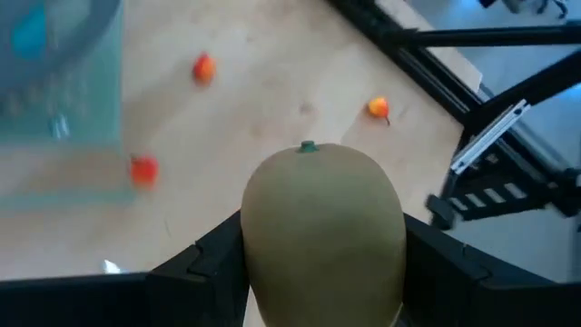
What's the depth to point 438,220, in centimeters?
45.6 centimeters.

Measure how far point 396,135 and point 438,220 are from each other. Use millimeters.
149 millimeters.

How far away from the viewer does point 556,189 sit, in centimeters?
56.6 centimeters.

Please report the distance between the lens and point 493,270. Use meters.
0.061 meters.

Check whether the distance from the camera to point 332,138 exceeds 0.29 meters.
Yes.

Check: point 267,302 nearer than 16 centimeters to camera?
Yes.

